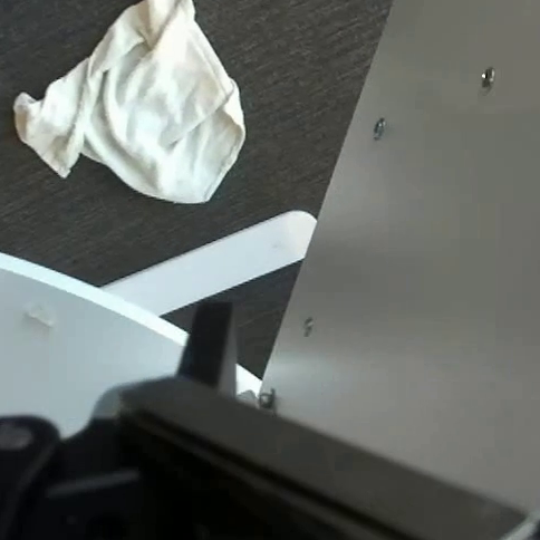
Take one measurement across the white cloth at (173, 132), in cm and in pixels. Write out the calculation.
Actual size ~ 26.6 cm
Endpoints: (95, 50), (220, 181)
Size in the image = sqrt((220 - 95)**2 + (181 - 50)**2) = 181 px
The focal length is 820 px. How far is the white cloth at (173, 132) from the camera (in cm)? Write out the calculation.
Distance = focal length * actual size / size in the image = 820 * 26.6 / 181 = 120.5 cm
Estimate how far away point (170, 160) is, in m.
1.23
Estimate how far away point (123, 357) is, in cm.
51.5
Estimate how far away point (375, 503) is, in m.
0.09
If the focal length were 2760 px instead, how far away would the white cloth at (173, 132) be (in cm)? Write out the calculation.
Distance = focal length * actual size / size in the image = 2760 * 26.6 / 181 = 405.6 cm
